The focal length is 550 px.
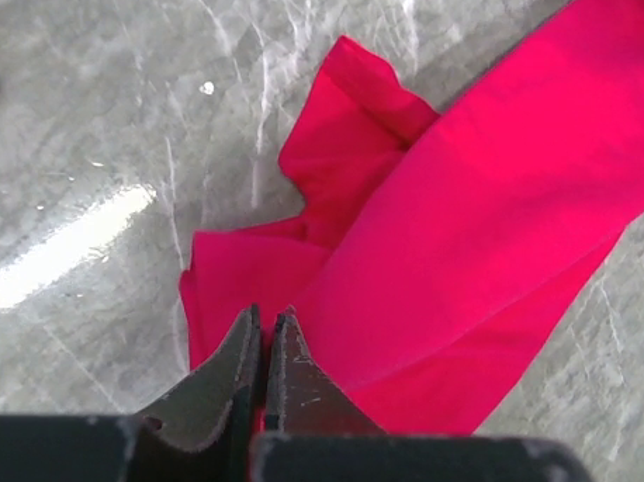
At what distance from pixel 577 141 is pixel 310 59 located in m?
0.158

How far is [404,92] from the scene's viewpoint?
0.985 ft

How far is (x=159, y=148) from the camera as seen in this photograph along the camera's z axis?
28.3 cm

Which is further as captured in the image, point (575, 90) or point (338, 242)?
point (575, 90)

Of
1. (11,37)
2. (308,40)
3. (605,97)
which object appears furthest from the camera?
(605,97)

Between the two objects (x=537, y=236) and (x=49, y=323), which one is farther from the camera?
(x=537, y=236)

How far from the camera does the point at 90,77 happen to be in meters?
0.272

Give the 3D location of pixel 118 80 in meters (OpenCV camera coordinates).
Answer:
(-0.103, -0.081, 0.276)

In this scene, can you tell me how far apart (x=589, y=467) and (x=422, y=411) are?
147mm

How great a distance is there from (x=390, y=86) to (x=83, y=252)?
0.596ft

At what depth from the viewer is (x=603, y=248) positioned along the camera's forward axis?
338mm

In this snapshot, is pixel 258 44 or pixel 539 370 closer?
pixel 258 44

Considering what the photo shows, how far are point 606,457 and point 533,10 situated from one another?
0.293 meters

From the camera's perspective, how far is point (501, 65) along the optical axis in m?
0.325

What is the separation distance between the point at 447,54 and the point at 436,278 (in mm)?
140

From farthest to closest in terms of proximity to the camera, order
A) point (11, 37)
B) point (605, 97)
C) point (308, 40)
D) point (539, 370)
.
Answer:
1. point (539, 370)
2. point (605, 97)
3. point (308, 40)
4. point (11, 37)

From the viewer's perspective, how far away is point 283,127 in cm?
30.1

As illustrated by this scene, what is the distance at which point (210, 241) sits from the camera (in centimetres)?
27.6

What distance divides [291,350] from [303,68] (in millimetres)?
223

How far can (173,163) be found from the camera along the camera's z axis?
28.5 cm

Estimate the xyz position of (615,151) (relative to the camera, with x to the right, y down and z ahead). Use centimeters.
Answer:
(16.8, -5.1, 32.4)

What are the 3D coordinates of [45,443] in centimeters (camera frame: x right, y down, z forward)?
(-1.7, 1.2, 3.2)

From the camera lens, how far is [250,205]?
0.975 ft
